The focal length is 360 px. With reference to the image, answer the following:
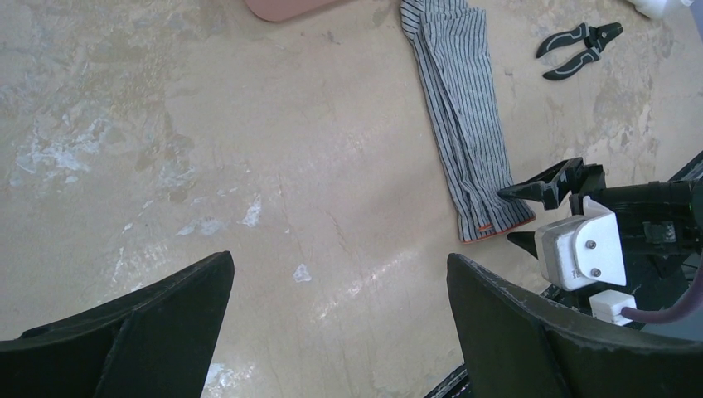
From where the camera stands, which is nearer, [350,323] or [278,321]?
[278,321]

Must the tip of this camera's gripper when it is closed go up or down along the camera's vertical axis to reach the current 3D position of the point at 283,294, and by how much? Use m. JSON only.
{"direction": "down", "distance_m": 0.061}

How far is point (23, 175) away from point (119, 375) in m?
0.274

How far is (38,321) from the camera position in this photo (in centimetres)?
26.0

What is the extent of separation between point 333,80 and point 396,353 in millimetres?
281

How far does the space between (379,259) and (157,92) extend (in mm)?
250

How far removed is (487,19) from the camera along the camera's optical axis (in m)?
0.432

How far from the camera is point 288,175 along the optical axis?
13.10 inches

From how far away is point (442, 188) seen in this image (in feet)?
1.290

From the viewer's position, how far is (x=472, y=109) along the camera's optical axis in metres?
0.398

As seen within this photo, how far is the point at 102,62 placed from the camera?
28.4 cm

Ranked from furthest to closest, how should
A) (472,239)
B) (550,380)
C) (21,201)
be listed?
(472,239) → (21,201) → (550,380)

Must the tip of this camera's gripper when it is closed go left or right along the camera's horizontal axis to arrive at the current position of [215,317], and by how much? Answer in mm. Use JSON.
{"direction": "left", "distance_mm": 44}

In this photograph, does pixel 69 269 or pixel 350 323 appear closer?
pixel 69 269

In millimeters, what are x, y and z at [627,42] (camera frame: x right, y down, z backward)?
(404, -235, -527)

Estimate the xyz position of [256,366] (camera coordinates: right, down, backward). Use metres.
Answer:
(-0.087, 0.145, -0.312)

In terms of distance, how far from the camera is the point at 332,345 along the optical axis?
0.337 m

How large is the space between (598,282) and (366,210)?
7.88 inches

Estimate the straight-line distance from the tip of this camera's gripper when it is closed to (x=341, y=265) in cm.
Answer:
20.1

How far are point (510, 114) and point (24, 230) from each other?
1.585ft

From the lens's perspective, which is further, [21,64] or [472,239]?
[472,239]

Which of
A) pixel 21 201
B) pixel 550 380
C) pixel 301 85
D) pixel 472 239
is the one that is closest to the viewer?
pixel 550 380

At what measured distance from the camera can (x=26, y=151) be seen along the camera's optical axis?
0.864 feet

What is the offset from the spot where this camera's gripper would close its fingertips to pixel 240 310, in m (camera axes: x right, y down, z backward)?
(-0.093, 0.071, -0.162)

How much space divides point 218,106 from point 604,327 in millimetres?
316

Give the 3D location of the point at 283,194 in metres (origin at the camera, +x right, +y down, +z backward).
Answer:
(-0.067, -0.006, -0.330)

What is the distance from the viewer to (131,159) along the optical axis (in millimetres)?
288
